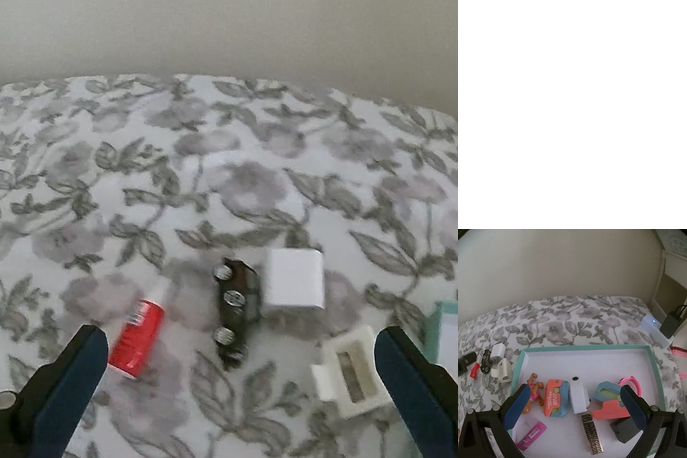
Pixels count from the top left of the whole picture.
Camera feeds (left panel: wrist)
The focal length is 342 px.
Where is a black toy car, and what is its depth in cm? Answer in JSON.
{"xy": [235, 309], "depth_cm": 20.4}
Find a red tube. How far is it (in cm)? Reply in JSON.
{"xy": [137, 339], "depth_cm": 20.7}
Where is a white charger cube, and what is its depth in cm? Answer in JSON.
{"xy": [293, 284], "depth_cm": 21.8}
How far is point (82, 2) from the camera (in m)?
0.39
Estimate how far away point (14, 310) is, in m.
0.24
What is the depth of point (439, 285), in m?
0.23
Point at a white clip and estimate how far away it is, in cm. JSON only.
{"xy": [351, 379], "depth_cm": 17.9}
